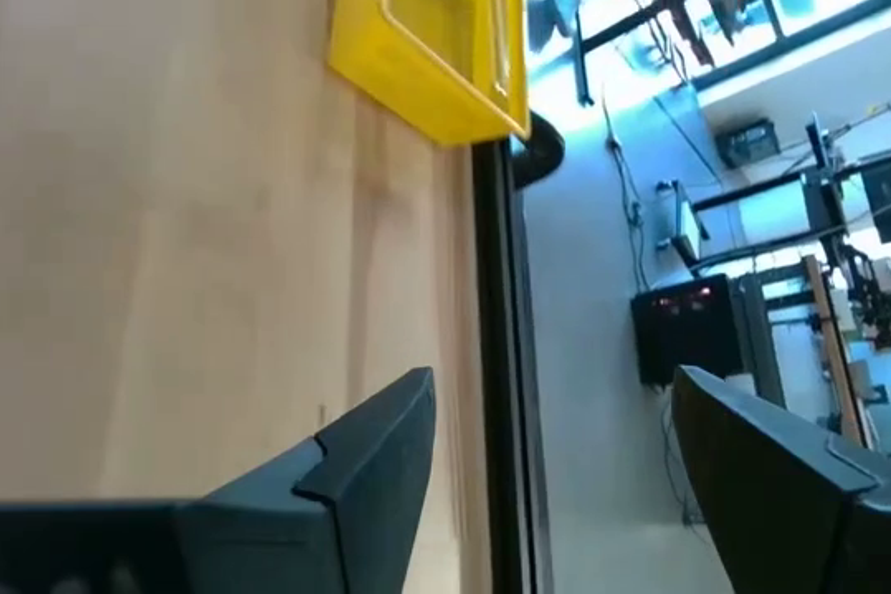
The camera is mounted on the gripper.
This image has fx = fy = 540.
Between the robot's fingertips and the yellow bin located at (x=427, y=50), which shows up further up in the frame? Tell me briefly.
The yellow bin located at (x=427, y=50) is further up in the frame.

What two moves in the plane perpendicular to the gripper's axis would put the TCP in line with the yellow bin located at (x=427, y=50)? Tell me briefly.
You'd move 2.0 inches left and 3.0 inches up.

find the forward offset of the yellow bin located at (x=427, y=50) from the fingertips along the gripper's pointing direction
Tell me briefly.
7.2 inches from the fingertips.

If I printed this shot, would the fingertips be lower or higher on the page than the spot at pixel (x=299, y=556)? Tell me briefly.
The fingertips are higher in the shot.

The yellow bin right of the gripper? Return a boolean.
false

